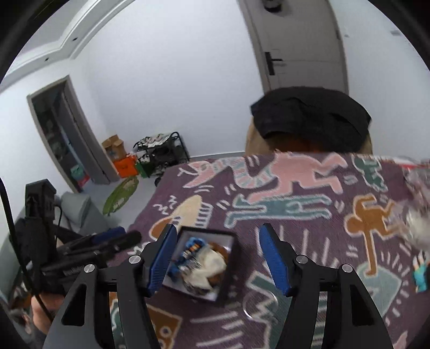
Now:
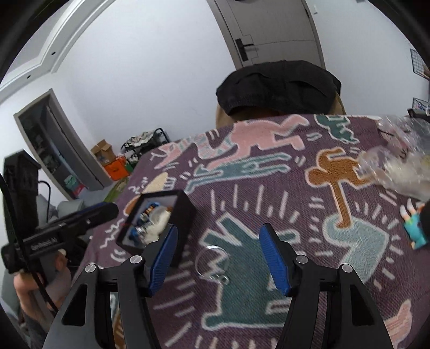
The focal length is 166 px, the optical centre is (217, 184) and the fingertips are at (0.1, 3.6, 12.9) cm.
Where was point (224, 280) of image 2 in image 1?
[273, 321]
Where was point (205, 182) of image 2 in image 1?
[248, 217]
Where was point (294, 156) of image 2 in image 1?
[334, 201]
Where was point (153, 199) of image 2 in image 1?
[195, 233]
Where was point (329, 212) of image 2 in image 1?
[361, 261]
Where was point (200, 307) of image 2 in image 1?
[247, 344]
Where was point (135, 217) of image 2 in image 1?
[175, 253]
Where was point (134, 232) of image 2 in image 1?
[174, 269]
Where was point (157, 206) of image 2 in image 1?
[203, 245]
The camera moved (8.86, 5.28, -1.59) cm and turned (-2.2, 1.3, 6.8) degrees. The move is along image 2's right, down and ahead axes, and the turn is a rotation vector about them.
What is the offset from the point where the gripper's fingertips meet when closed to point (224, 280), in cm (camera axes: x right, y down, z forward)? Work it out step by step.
Match in image 1: (273, 321)
Lens distortion: too large to triangulate
Estimated depth ≈ 19.4 cm
Right of the camera ≈ 0.9 cm
Down from the camera ≈ 12.6 cm
From the fingertips = (right, down, depth) − fingertips = (0.9, 12.6, 19.4) − (0.1, 3.6, 12.9) = (0.8, 9.0, 6.5) cm
Between the fingers? no
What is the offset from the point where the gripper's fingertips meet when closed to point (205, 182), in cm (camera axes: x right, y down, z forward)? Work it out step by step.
Match in image 1: (248, 217)
Lens distortion: small
With the camera's turn undone = (248, 217) rotated by (2.2, -1.3, -6.8) degrees = (247, 207)
Parallax in x = 247 − 205 = 42 px
Pixels from centre = 247 − 217 = 30 px
Depth = (focal length × move right − pixels from centre × move ahead) / parallax = (166 × 8.86 − 30 × (-1.59)) / 42 = (1470.76 − (-47.7)) / 42 = 1518.46 / 42 = 36.2 cm
Right of the camera ≈ -2.5 cm
Down from the camera ≈ -0.6 cm
From the fingertips = (right, down, depth) − fingertips = (-2.5, -0.6, 36.2) − (0.1, 3.6, 12.9) = (-2.6, -4.2, 23.3) cm
Between the fingers? no
